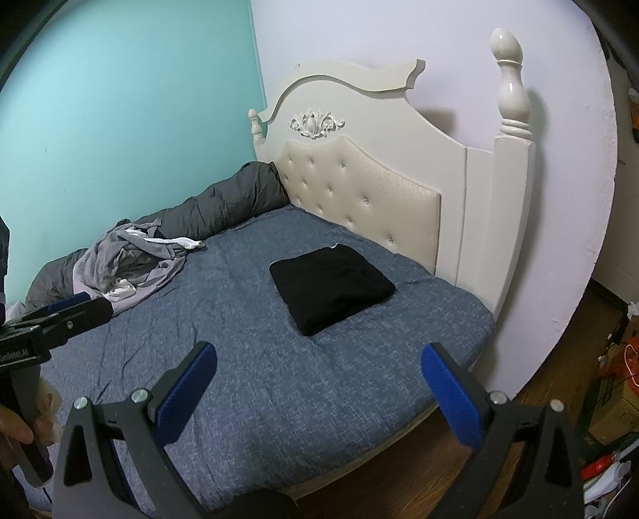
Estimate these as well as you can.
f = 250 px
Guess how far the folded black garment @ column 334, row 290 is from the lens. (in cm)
around 53.8 centimeters
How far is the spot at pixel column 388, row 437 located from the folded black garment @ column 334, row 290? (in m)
around 0.322 meters
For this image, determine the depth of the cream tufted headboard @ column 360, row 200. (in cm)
around 70.6 centimeters
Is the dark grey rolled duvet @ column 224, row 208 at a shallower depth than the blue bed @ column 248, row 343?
no
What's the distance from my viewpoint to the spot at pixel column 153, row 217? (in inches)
around 42.1 inches
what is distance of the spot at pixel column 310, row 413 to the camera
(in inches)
around 14.2 inches
